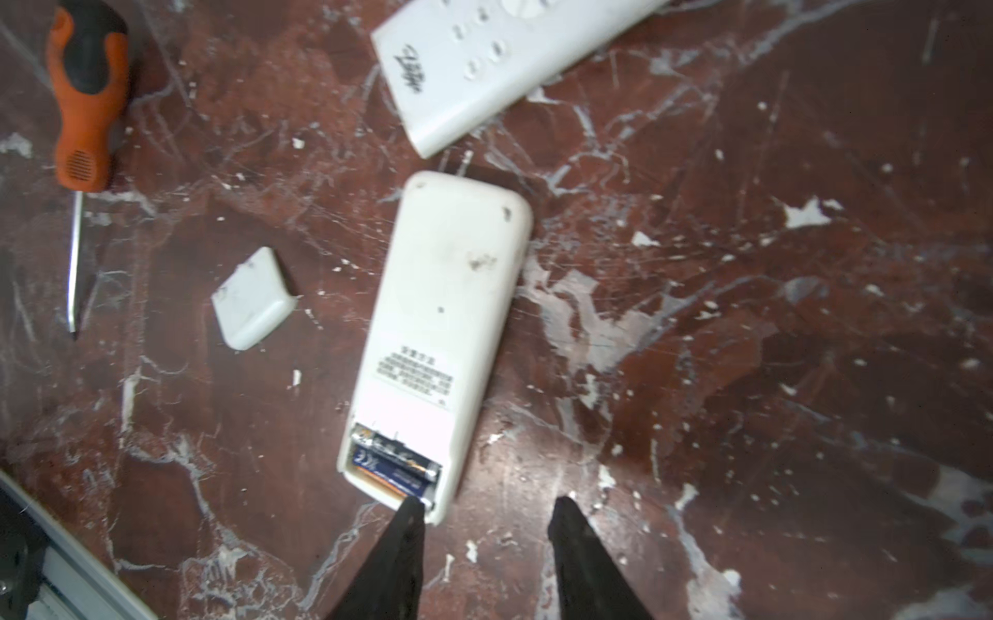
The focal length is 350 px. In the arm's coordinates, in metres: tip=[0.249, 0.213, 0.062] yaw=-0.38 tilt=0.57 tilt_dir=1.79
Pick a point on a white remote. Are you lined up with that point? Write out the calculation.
White remote: at (463, 55)
Where the gripper would land: (524, 439)
Gap right in the picture ≈ -0.019 m
Gap up in the picture ≈ 0.143 m
Picture right, in the arm's axes = (cos(yaw), sin(yaw)) = (cos(-0.38), sin(-0.38)) = (0.929, -0.371)
Picture up, in the arm's axes = (-sin(yaw), cos(yaw)) = (0.371, 0.929)
Move = gap right · picture right + gap up · picture up = -0.019 · (0.929, -0.371) + 0.143 · (0.371, 0.929) = (0.035, 0.140) m
Goal = tip + move = (0.249, 0.213) + (0.035, 0.140) = (0.284, 0.353) m
Distance to move = √(0.035² + 0.140²) = 0.144 m
Lined up (within 0.02 m)? 0.144 ≥ 0.02, so no
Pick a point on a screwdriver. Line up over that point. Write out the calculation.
Screwdriver: at (88, 35)
Where the gripper would land: (524, 439)
Gap right in the picture ≈ -0.241 m
Gap up in the picture ≈ 0.196 m
Picture right, in the arm's axes = (cos(yaw), sin(yaw)) = (cos(-0.38), sin(-0.38)) = (0.929, -0.371)
Picture up, in the arm's axes = (-sin(yaw), cos(yaw)) = (0.371, 0.929)
Move = gap right · picture right + gap up · picture up = -0.241 · (0.929, -0.371) + 0.196 · (0.371, 0.929) = (-0.151, 0.271) m
Goal = tip + move = (0.249, 0.213) + (-0.151, 0.271) = (0.098, 0.484) m
Distance to move = √((-0.151)² + 0.271²) = 0.310 m
Already lined up (within 0.02 m)? 0.310 ≥ 0.02, so no
